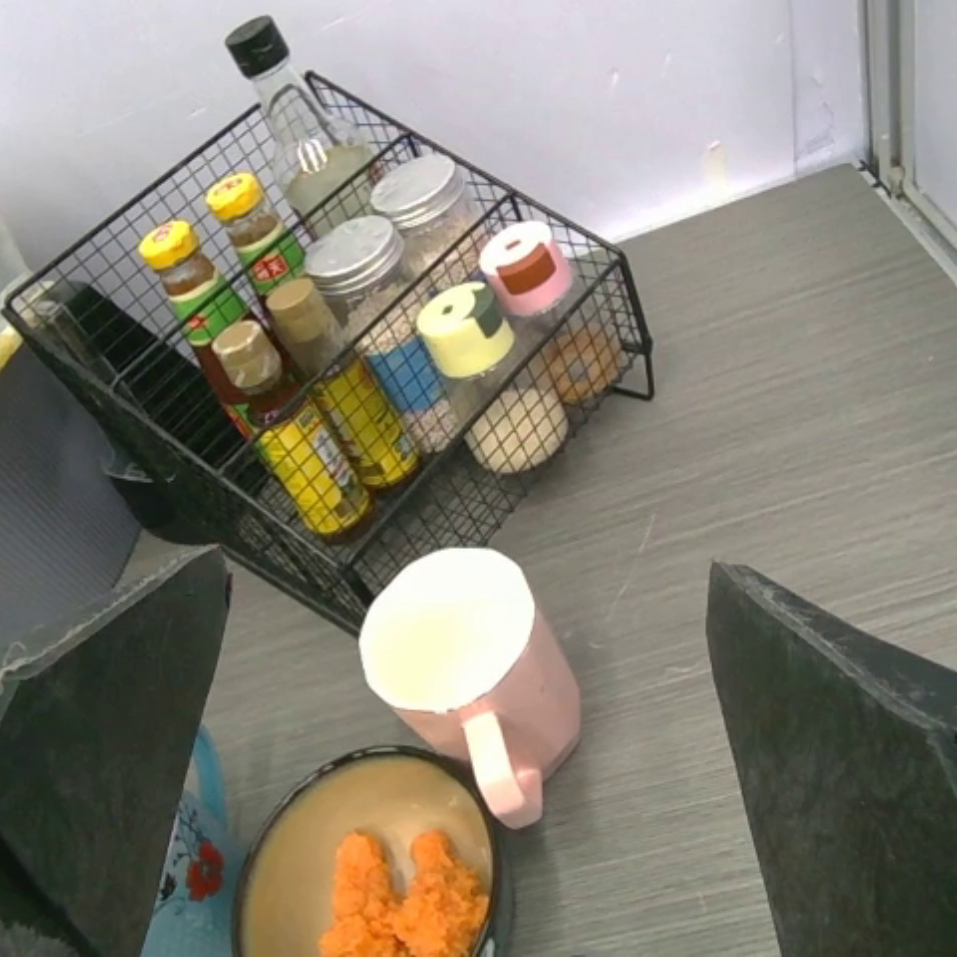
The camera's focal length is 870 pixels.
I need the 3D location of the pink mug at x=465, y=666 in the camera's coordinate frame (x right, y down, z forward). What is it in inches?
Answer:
(-0.2, 3.0, 14.2)
